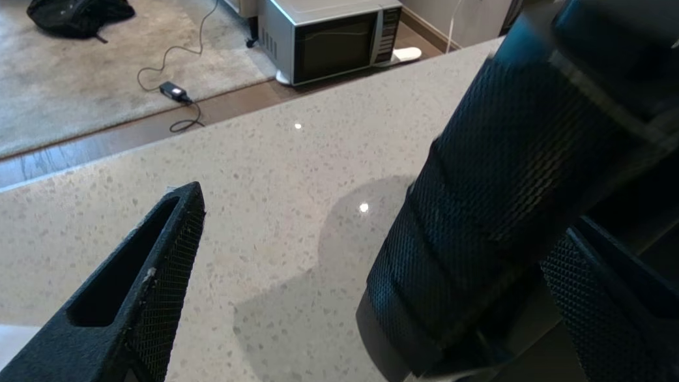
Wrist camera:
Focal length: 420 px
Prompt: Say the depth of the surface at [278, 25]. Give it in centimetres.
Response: I'd say 158.2cm.

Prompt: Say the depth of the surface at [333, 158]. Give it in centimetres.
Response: I'd say 29.8cm.

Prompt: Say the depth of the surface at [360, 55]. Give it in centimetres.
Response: I'd say 171.3cm.

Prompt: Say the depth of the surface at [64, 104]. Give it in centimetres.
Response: I'd say 148.1cm.

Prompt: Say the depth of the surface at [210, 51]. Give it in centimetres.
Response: I'd say 177.5cm.

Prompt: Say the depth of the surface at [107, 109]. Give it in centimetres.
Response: I'd say 148.8cm.

